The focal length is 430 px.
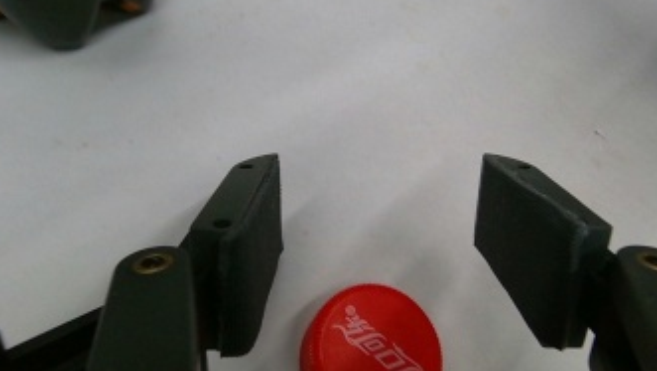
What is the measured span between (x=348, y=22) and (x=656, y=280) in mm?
135

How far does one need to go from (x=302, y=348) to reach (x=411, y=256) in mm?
39

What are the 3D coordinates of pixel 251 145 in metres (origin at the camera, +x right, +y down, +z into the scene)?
(-0.022, -0.012, 0.127)

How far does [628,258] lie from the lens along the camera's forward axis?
0.06 metres

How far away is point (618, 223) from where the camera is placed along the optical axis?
0.454 feet

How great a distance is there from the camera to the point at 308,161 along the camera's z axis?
0.420ft

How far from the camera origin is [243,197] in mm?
80

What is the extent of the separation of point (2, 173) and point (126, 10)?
64mm

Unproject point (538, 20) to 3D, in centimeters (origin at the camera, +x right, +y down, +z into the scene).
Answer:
(9.6, -7.5, 19.1)

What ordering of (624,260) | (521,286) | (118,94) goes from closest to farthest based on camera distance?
1. (624,260)
2. (521,286)
3. (118,94)

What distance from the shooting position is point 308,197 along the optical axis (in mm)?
122

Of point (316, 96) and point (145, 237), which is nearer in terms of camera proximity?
point (145, 237)

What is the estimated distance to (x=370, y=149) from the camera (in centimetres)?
13.4

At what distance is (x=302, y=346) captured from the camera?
0.322 feet

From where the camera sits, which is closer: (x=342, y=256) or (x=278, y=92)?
(x=342, y=256)

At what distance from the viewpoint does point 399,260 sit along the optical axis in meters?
0.12

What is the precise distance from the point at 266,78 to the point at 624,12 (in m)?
0.19

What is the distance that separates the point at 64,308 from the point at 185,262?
4.9cm

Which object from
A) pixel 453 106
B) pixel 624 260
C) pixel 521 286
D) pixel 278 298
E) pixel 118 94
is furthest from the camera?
pixel 453 106

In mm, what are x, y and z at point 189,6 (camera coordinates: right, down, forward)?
(-48, -62, 152)

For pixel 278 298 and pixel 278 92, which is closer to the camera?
pixel 278 298

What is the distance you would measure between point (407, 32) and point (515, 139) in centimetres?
5.9

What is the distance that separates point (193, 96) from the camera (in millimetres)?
132
